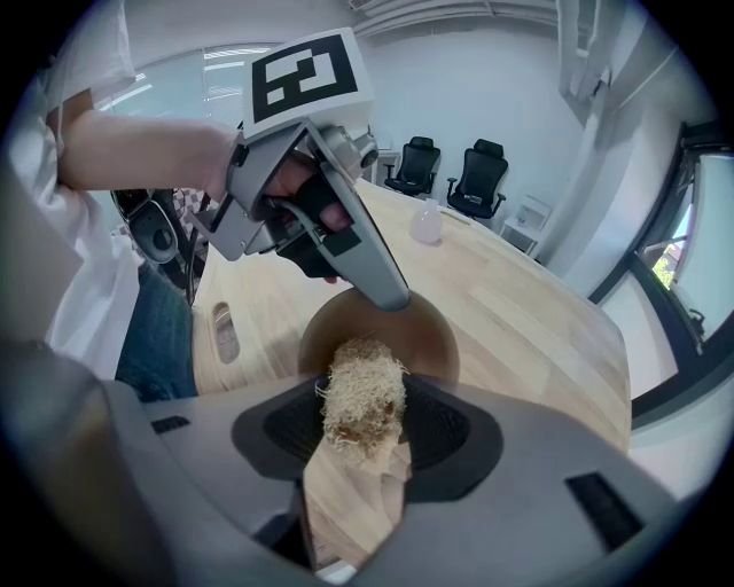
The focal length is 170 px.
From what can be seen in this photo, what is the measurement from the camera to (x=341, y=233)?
0.092 metres

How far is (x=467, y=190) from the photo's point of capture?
1.709 m

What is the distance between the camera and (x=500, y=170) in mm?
1412

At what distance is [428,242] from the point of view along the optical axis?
15.32 inches

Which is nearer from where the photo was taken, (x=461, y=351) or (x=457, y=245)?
(x=461, y=351)

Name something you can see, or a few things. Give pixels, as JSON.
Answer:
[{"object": "round brown wooden bowl", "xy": [430, 345]}]

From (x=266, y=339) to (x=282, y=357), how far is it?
3.6 centimetres

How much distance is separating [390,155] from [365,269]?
2876 millimetres

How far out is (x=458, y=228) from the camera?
1.513 feet

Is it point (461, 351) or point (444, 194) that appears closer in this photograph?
point (461, 351)

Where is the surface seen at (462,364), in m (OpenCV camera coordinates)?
(0.122, 0.096, 0.195)

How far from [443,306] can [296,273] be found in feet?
0.834

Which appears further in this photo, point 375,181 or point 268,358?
point 375,181

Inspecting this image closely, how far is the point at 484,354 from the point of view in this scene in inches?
7.97

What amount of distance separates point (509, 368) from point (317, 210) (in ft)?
0.952

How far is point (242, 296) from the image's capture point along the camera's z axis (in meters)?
0.249

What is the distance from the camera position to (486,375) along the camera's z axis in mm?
183

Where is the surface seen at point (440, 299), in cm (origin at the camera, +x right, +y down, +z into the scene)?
(11.9, 1.7, 26.9)
